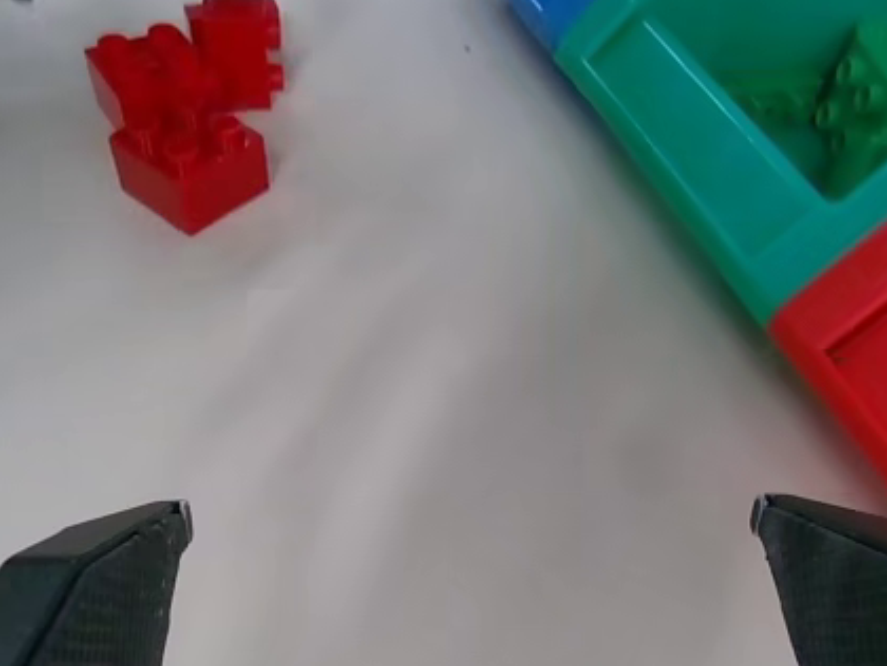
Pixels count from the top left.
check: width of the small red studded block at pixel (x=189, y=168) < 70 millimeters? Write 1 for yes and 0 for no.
1
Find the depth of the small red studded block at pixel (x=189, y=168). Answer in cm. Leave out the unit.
22.5
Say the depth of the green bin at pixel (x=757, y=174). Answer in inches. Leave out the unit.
8.3
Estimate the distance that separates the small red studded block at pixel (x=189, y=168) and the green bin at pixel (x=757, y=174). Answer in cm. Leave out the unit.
15.0
